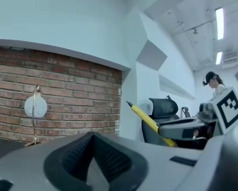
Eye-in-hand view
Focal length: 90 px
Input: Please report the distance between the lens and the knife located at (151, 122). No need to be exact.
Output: Approx. 9 inches.
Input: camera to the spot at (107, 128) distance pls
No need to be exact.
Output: Approx. 30 inches.
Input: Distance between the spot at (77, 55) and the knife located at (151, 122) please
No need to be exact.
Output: Approx. 24 inches.
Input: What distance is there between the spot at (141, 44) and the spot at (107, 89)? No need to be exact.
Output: Approx. 20 inches.
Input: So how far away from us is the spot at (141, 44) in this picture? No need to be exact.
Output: Approx. 28 inches.
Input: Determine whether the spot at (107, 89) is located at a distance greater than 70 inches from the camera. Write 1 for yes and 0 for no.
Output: 0
